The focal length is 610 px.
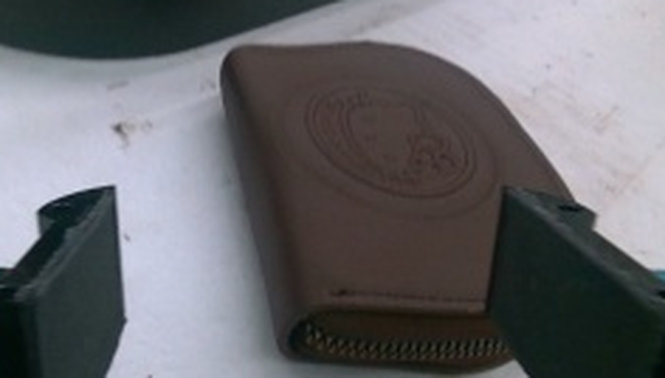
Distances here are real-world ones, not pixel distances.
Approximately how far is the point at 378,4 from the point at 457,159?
0.14 metres

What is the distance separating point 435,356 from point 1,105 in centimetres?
14.7

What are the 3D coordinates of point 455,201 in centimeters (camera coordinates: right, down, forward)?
(3.1, 0.4, 16.3)

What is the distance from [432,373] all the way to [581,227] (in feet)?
0.24

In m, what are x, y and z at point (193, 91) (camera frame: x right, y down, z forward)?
(-0.049, -0.034, 0.211)

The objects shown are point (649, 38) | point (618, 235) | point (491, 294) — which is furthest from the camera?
point (649, 38)

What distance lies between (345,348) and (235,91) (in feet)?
0.28

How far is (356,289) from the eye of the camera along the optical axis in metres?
0.14

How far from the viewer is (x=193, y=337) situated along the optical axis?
144 millimetres

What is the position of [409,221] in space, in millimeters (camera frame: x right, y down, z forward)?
(18, 8, 153)

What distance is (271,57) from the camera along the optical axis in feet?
0.63

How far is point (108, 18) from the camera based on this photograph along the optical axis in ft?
0.65

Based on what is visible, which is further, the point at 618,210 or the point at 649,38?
the point at 649,38

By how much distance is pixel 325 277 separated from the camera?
135mm

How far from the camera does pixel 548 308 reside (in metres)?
0.09

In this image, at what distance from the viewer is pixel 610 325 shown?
0.262ft

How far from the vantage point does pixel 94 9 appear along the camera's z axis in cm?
19.5

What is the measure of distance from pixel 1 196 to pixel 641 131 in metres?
0.24

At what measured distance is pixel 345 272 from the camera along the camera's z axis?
0.451 ft

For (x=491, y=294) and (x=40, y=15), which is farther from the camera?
(x=40, y=15)

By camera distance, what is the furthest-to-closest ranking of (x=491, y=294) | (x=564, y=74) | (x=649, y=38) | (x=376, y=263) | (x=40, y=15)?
(x=649, y=38) → (x=564, y=74) → (x=40, y=15) → (x=376, y=263) → (x=491, y=294)

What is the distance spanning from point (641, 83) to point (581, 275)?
247mm

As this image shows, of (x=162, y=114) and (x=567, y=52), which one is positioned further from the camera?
(x=567, y=52)
